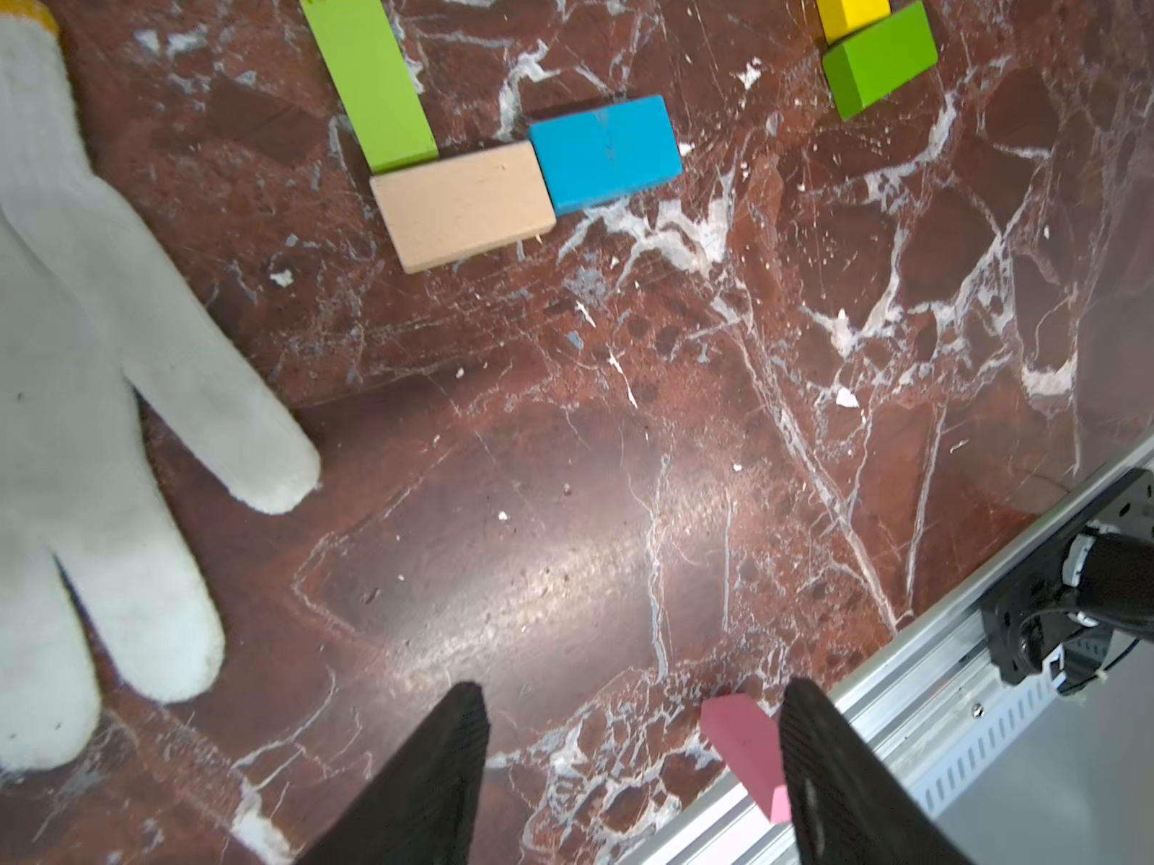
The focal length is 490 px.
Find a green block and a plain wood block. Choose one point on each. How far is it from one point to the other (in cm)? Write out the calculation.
Green block: pixel (884, 55), depth: about 24.3 cm
Plain wood block: pixel (466, 205), depth: about 17.7 cm
Difference across the image: about 21.2 cm
Depth difference = 24.3 - 17.7 = 6.6 cm
Straight-line distance = sqrt(difference across the image^2 + depth difference^2) = sqrt(21.2^2 + 6.6^2) = 22.2 cm
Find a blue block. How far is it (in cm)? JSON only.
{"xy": [610, 154], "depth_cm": 19.5}
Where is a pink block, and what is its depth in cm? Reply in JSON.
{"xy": [740, 731], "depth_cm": 23.3}
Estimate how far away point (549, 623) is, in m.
0.218
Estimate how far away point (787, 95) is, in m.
0.241
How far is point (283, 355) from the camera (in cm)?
17.2
